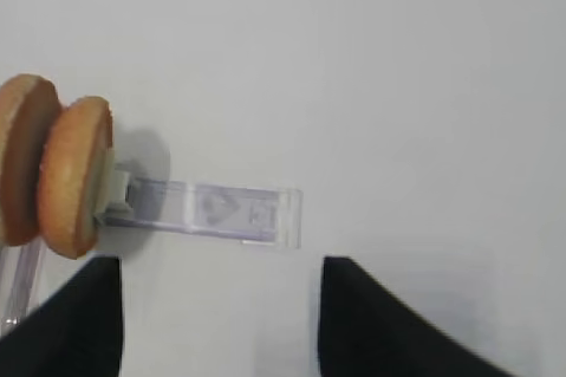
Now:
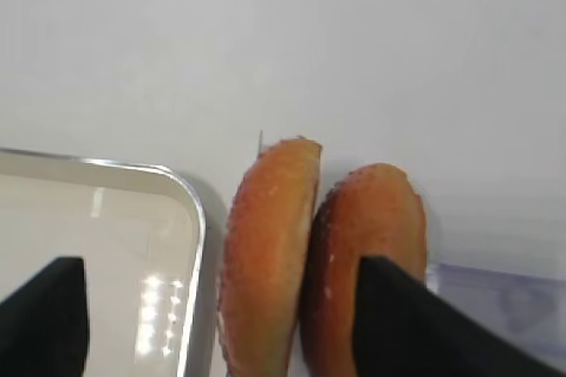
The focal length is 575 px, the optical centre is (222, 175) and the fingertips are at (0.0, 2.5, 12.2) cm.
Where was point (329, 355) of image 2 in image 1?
[41, 211]
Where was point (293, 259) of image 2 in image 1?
[0, 132]
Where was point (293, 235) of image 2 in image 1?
[3, 119]
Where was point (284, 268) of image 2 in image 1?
out of view
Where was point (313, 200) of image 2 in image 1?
[24, 103]
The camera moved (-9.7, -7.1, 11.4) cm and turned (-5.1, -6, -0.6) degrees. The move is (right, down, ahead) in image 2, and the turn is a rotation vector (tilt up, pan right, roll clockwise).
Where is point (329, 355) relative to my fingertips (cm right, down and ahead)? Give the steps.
In image 1: (41, 211)
Lens distortion: small
Without the rotation = (41, 211) rotated by (5.1, 6, 0.6) degrees = (105, 158)
Disparity in x = 105 − 329 = -224 px
Pixels from centre = 105 − 222 = -117 px
Depth = (focal length × move right − pixels from centre × move ahead) / disparity = (575 × (-9.7) − (-117) × 11.4) / (-224) = (-5577.5 − (-1333.8)) / (-224) = -4243.7 / (-224) = 18.9 cm
Right of the camera = (x − centre x) × depth / focal length = (329 − 222) × 18.9 / 575 = 3.5 cm
Down from the camera = (y − centre y) × depth / focal length = (355 − 175) × 18.9 / 575 = 5.9 cm
Offset = (right, down, depth) − fingertips = (3.5, 5.9, 18.9) − (0.0, 2.5, 12.2) = (3.5, 3.4, 6.7) cm
Between the fingers? no
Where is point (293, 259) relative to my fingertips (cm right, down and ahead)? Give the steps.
In image 1: (0, 132)
Lens distortion: small
Without the rotation = (0, 132) rotated by (5.1, 6, 0.6) degrees = (66, 80)
Disparity in x = 66 − 293 = -227 px
Pixels from centre = 66 − 222 = -156 px
Depth = (focal length × move right − pixels from centre × move ahead) / disparity = (575 × (-9.7) − (-156) × 11.4) / (-227) = (-5577.5 − (-1778.4)) / (-227) = -3799.1 / (-227) = 16.7 cm
Right of the camera = (x − centre x) × depth / focal length = (293 − 222) × 16.7 / 575 = 2.1 cm
Down from the camera = (y − centre y) × depth / focal length = (259 − 175) × 16.7 / 575 = 2.4 cm
Offset = (right, down, depth) − fingertips = (2.1, 2.4, 16.7) − (0.0, 2.5, 12.2) = (2.1, -0.1, 4.5) cm
Between the fingers? no
